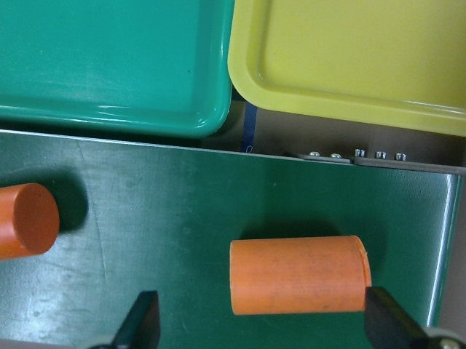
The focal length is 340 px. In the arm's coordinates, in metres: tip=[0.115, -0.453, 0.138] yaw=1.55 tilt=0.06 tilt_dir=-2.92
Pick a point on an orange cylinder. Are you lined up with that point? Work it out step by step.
Orange cylinder: at (300, 274)
Spot straight below the gripper: (255, 269)
Offset right in the image ≈ 0.025 m
Offset up in the image ≈ -0.003 m
Image right, in the arm's axes = (cos(yaw), sin(yaw)) = (cos(1.55), sin(1.55)) = (0.021, 1.000)
Image up, in the arm's axes = (-sin(yaw), cos(yaw)) = (-1.000, 0.021)
Move = offset right × image right + offset up × image up = 0.025 × (0.021, 1.000) + (-0.003) × (-1.000, 0.021) = (0.004, 0.025) m
Target = tip + move = (0.115, -0.453) + (0.004, 0.025) = (0.119, -0.428) m
Distance to move = √(0.004² + 0.025²) = 0.025 m
Lined up (within 0.02 m)? 0.025 ≥ 0.02, so no
